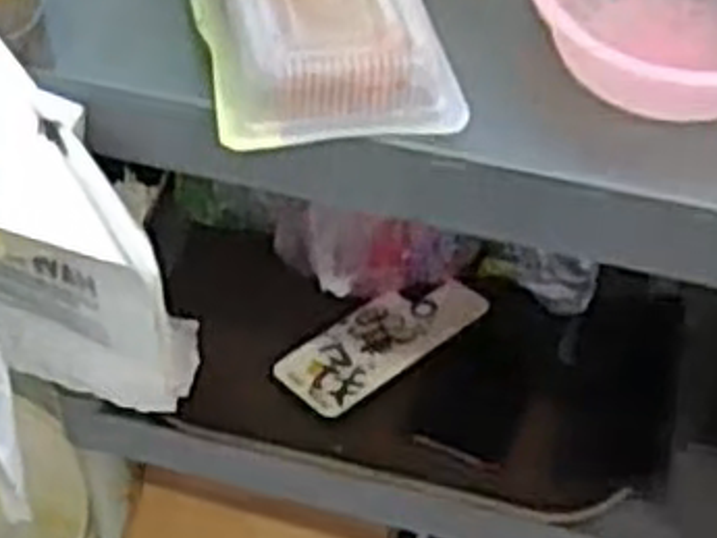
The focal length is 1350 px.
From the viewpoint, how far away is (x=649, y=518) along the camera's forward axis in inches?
38.92

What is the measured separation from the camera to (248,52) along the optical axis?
26.52 inches

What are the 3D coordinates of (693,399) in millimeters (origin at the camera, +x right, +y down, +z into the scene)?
(234, 93, 961)

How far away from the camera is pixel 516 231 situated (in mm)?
991

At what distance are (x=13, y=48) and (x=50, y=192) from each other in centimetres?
7.7

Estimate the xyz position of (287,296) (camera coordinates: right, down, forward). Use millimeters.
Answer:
(-54, 21, 1015)

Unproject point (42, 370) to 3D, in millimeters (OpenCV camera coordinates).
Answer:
(-197, 63, 829)

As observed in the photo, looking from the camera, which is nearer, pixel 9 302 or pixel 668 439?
pixel 9 302

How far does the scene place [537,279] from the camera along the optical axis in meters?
0.990

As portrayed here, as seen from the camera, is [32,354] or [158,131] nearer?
[158,131]

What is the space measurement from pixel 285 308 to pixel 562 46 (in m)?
0.368

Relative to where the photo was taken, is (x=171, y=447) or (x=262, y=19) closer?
(x=262, y=19)

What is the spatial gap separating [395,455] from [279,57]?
0.391 meters

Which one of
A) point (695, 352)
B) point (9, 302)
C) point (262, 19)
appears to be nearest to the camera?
point (262, 19)

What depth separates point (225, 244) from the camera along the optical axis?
3.377 ft

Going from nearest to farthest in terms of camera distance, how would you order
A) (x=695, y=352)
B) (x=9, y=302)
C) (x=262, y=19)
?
1. (x=262, y=19)
2. (x=9, y=302)
3. (x=695, y=352)

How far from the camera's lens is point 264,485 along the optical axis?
3.352 feet

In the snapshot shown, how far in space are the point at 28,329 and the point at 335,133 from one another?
26.4 cm

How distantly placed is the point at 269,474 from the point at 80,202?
0.378 m

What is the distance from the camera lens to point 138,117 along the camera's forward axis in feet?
2.373

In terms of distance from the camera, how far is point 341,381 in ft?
3.139

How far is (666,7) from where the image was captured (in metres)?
0.760

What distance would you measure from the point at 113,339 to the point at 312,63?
222mm
